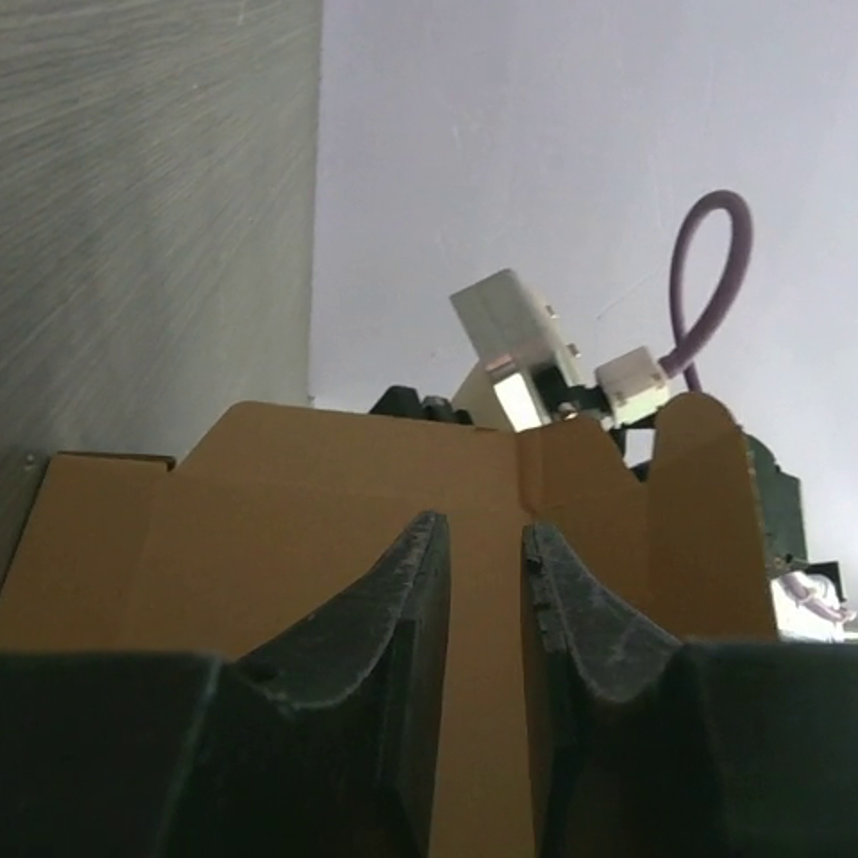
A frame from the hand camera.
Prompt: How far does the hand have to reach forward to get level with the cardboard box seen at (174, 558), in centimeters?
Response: 1.8 cm

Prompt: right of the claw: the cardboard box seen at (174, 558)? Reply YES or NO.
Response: NO

